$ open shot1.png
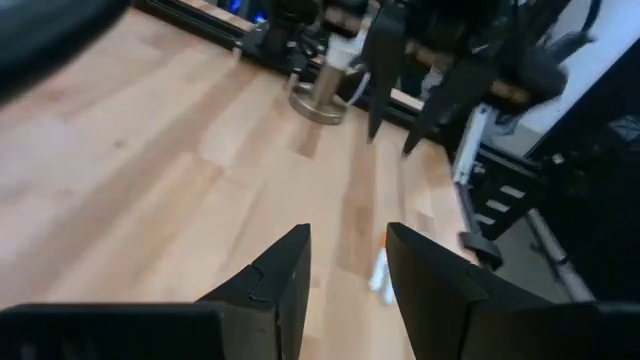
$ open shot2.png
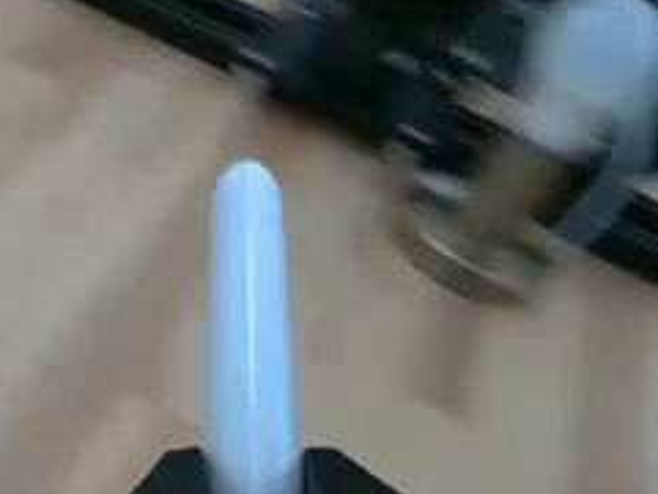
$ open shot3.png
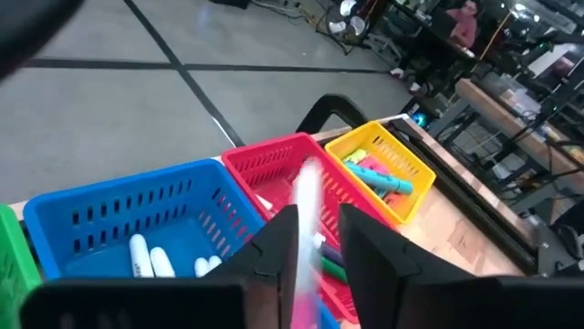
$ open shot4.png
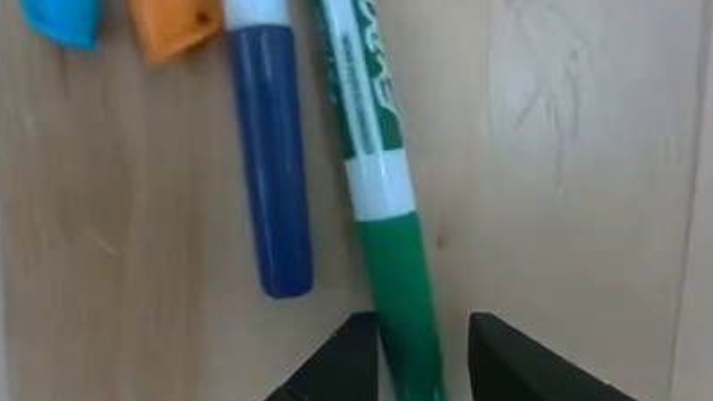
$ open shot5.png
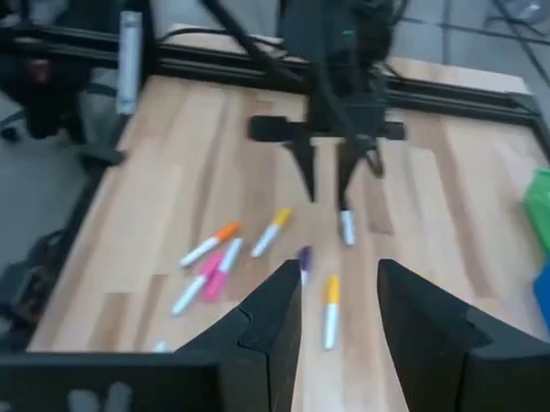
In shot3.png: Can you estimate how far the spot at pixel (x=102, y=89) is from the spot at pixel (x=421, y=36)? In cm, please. 376.0cm.
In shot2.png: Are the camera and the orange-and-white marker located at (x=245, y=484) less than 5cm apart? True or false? False.
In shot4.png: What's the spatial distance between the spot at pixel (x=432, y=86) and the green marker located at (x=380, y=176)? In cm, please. 2.2cm.
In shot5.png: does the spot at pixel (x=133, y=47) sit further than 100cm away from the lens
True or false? False.
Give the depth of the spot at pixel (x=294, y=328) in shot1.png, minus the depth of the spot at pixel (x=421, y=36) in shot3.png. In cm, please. -374.2cm.
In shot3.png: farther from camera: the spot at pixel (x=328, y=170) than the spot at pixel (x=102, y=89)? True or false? False.
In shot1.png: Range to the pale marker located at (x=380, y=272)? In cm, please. 32.3cm.
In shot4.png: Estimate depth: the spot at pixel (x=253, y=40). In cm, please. 9.6cm.
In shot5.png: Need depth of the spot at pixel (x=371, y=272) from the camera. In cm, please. 46.7cm.
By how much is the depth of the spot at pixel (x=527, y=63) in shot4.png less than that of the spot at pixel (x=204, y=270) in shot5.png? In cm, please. 33.1cm.
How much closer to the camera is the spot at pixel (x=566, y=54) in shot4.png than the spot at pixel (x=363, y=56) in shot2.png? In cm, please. 46.3cm.
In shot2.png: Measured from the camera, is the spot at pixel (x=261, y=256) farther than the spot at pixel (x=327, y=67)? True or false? False.
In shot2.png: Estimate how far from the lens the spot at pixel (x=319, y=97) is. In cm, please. 57.1cm.
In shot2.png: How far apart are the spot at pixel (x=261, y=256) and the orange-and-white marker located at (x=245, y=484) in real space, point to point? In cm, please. 3.2cm.
